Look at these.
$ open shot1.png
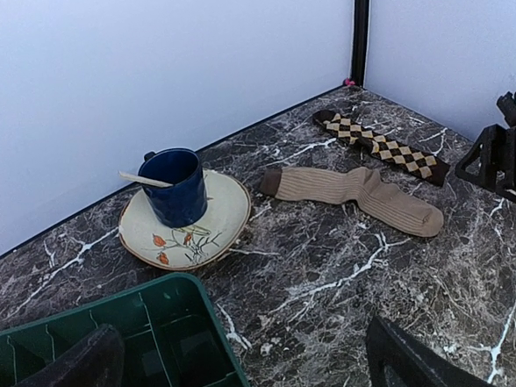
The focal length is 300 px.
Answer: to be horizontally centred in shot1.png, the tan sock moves left.
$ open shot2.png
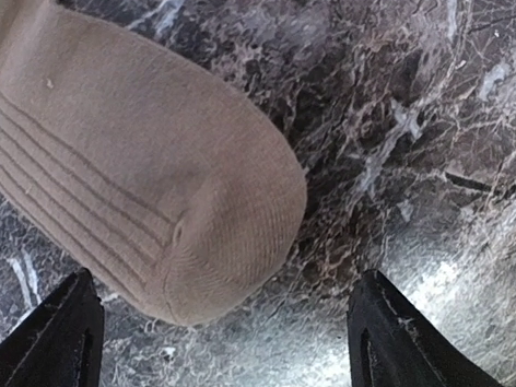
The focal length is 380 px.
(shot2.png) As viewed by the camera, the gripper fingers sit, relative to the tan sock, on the right.
